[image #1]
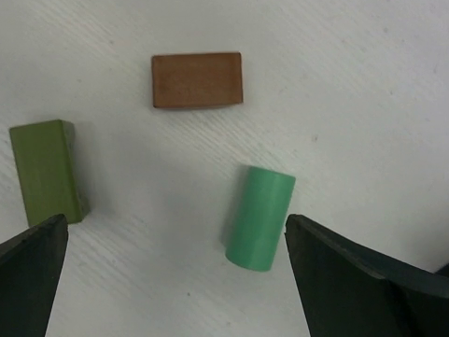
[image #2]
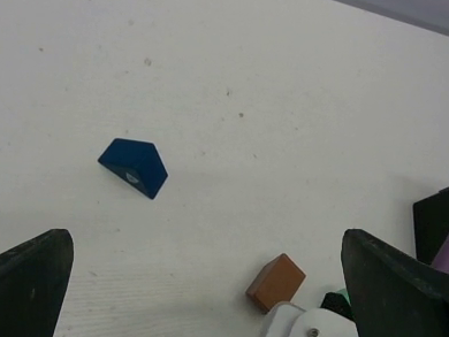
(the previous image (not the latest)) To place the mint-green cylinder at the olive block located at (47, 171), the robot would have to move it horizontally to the left in the image.
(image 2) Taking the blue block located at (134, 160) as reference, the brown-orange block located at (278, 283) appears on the right side in the photo.
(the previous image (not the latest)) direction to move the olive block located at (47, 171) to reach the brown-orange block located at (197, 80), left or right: right
